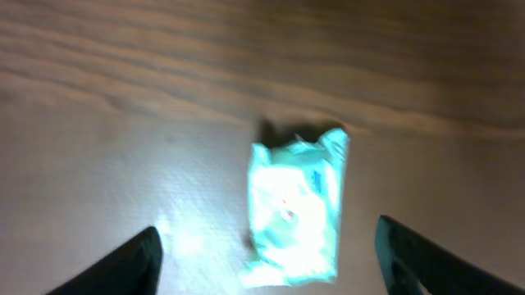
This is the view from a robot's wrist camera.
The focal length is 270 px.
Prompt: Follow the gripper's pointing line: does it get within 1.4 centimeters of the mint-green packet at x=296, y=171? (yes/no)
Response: no

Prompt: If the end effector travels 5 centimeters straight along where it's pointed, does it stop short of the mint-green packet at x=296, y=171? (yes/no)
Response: yes

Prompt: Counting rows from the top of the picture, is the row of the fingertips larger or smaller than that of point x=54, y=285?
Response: smaller

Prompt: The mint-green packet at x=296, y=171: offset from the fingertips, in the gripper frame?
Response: 2.5 centimeters to the right, 2.3 centimeters down and 9.2 centimeters forward

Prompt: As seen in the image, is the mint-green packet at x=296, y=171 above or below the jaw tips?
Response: above

